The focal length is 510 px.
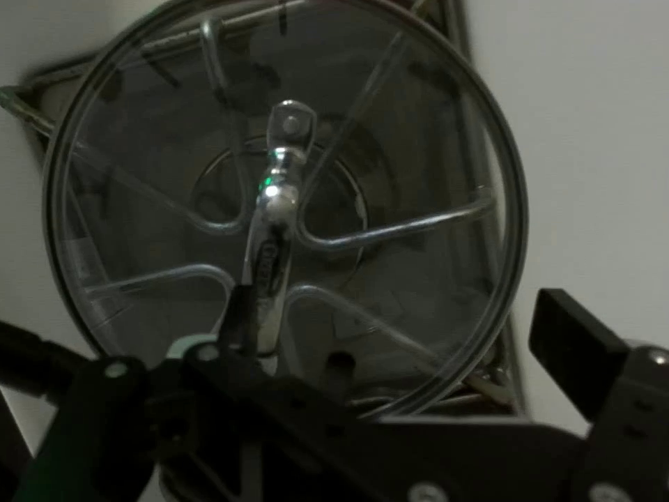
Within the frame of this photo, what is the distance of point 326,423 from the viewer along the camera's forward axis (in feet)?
0.278

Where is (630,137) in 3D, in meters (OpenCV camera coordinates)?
(0.141, -0.055, 0.256)

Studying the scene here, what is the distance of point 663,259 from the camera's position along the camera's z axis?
0.275 m

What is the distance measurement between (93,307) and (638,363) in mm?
198

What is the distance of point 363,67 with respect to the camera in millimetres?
236

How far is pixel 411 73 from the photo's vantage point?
24.6 cm

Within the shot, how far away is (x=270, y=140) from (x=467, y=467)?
0.136 metres

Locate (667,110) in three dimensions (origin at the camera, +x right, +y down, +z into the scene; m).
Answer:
(0.156, -0.066, 0.253)

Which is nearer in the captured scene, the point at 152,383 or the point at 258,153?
the point at 152,383

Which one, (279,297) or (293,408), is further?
(279,297)

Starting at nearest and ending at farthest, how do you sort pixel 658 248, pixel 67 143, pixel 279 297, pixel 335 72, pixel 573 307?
1. pixel 573 307
2. pixel 279 297
3. pixel 67 143
4. pixel 335 72
5. pixel 658 248

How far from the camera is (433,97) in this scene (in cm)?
25.0

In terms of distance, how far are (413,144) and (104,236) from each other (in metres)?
0.170

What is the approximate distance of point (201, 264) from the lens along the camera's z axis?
23.9cm

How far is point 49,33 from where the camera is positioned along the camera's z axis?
23.6cm

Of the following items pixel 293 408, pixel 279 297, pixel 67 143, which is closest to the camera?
pixel 293 408

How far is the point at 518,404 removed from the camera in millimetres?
293

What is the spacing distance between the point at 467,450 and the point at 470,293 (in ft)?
0.643

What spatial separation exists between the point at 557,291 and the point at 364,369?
0.470 ft

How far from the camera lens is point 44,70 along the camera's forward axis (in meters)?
0.242

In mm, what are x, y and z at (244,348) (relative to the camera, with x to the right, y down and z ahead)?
(-23, 24, 126)

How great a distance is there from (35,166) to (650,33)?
30.2cm

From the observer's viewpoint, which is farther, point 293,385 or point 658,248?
point 658,248
